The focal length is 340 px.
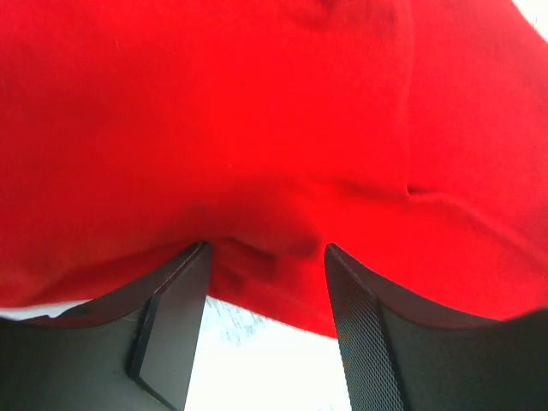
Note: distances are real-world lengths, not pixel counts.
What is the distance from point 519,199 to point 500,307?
0.07 metres

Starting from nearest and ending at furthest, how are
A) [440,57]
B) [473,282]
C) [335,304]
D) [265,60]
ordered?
[335,304], [265,60], [440,57], [473,282]

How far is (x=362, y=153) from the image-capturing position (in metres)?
0.17

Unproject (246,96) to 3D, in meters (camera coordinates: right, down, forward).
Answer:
(-0.009, -0.049, 0.145)

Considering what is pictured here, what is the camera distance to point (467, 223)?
0.664ft

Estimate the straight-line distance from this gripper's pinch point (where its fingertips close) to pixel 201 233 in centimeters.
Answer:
2.9

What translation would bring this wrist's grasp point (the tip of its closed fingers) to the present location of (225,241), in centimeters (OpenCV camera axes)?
(-1.8, -0.3, 0.7)

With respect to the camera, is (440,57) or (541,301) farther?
(541,301)

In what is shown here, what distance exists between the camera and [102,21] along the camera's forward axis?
117 millimetres

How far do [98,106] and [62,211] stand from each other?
0.04 m

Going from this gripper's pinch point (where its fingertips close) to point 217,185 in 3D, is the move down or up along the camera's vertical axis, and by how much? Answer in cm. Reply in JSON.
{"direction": "up", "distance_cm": 2.8}

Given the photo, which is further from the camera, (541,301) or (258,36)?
(541,301)

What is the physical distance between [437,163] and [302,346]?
127 mm

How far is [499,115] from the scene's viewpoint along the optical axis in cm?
18.9

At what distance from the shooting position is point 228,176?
0.15 m

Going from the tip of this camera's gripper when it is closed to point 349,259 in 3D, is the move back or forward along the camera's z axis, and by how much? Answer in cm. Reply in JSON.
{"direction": "back", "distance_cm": 3.1}

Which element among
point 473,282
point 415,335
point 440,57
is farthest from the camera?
point 473,282

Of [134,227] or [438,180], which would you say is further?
[438,180]

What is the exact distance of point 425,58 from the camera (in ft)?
0.56

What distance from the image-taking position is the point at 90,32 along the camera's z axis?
0.383ft

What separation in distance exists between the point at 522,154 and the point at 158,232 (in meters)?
0.21

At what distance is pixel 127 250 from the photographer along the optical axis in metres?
0.14

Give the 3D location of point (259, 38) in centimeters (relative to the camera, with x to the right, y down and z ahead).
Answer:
(-0.3, -7.1, 14.0)

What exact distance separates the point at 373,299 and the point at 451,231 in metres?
0.15

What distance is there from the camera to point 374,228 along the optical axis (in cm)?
18.3

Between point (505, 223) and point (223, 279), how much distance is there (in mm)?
180

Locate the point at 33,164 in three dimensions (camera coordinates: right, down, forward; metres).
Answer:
(-0.084, -0.016, 0.120)
